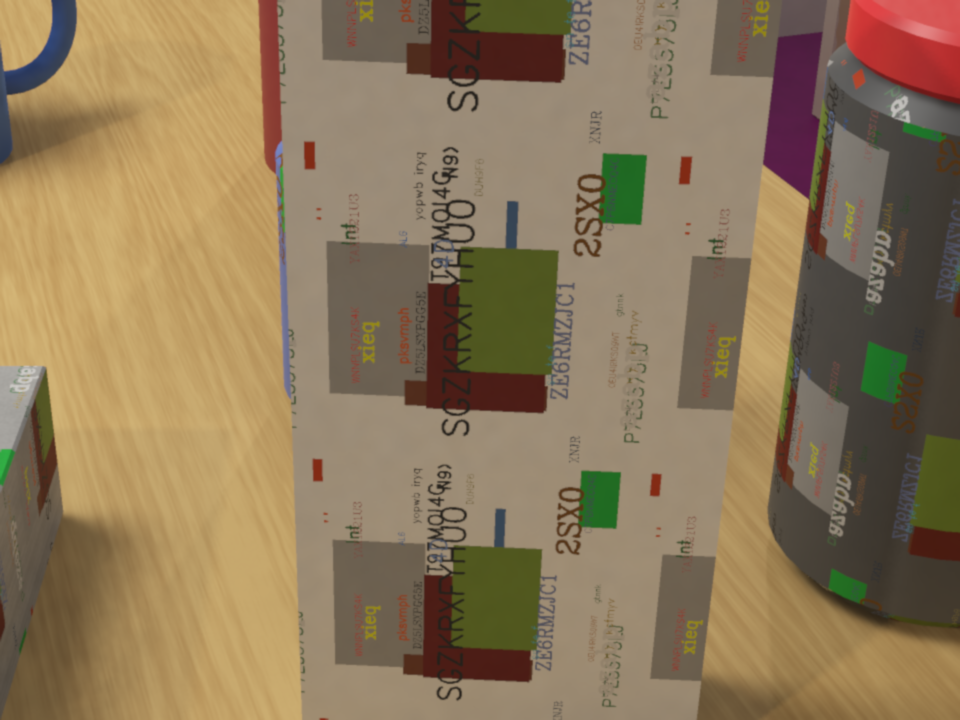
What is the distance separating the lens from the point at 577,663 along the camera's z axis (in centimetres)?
35.6

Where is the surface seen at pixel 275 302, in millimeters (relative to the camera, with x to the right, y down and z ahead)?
(-70, -20, 562)

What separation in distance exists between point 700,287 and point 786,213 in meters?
0.339

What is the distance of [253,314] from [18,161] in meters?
0.167

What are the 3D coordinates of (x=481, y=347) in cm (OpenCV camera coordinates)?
(0.0, -0.2, 31.9)

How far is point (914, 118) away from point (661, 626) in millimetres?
122

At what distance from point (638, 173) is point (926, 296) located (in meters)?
0.102

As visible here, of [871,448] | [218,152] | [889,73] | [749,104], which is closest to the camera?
[749,104]

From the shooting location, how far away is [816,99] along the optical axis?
113.53 inches

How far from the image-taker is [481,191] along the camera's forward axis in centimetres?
30.3

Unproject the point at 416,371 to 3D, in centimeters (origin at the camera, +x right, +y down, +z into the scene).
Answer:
(-1.2, 0.2, 32.2)

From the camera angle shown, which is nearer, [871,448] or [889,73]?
[889,73]

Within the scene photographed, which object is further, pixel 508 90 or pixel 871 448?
pixel 871 448

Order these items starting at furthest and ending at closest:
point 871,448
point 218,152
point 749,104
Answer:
point 218,152
point 871,448
point 749,104

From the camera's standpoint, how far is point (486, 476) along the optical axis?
13.12 inches

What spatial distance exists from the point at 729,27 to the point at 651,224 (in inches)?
1.55

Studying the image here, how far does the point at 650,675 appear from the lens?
14.05 inches

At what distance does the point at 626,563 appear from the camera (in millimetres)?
343

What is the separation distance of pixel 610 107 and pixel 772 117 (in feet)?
8.771

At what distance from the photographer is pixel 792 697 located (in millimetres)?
392

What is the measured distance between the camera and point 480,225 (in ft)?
1.005

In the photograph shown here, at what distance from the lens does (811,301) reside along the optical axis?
1.316 feet
